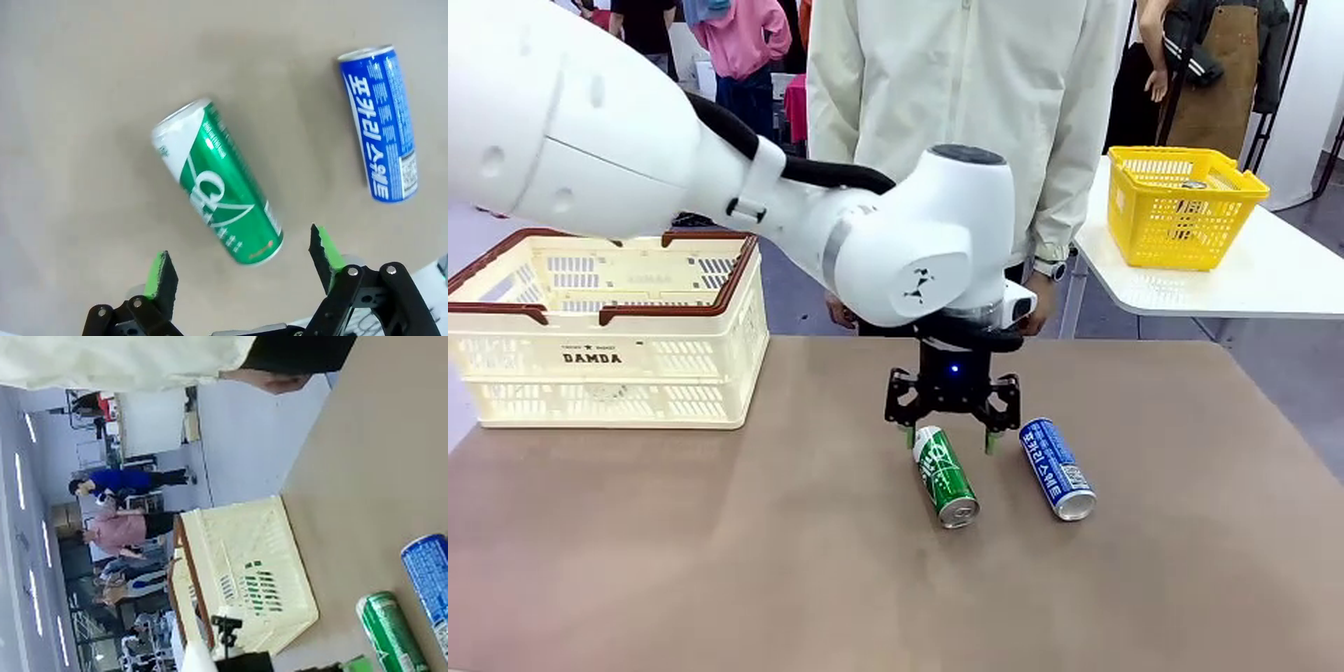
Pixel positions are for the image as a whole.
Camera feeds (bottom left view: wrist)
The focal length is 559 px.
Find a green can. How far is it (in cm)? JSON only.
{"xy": [395, 638], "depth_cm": 68.0}
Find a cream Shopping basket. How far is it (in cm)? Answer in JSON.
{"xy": [252, 581], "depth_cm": 99.0}
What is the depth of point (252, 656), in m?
0.623
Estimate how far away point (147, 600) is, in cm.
506.3
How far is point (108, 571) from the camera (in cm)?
504.5
